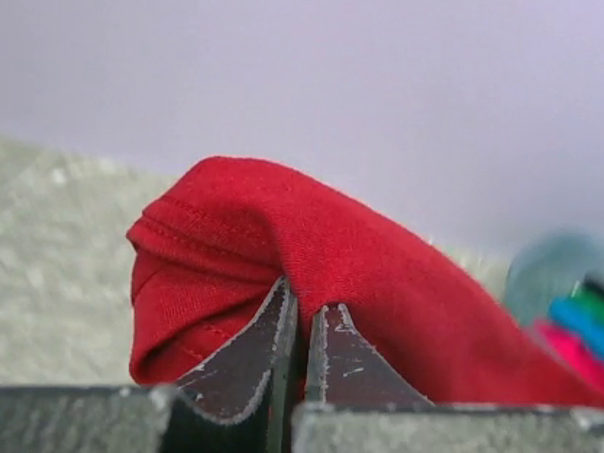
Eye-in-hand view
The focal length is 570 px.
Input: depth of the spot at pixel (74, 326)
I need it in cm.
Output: Its depth is about 57 centimeters.
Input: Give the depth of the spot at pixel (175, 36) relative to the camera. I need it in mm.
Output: I'd estimate 603 millimeters.
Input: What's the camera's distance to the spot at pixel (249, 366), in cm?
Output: 9 centimeters, roughly.
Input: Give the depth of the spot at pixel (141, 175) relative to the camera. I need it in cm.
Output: Approximately 72 centimeters.
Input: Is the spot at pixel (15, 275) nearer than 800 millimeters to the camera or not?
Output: yes
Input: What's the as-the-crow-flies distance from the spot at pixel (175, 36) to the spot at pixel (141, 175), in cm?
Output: Straight line: 19 centimeters.
